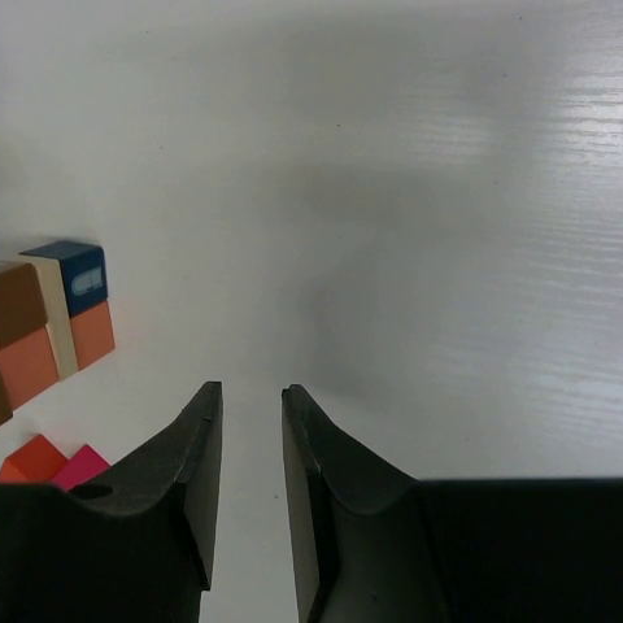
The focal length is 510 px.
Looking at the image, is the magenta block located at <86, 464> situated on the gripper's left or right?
Left
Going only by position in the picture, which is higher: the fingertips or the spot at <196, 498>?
The fingertips
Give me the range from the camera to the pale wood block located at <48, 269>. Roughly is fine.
About 9 inches
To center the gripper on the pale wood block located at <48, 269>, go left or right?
Left
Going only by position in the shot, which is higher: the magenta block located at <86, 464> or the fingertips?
The fingertips
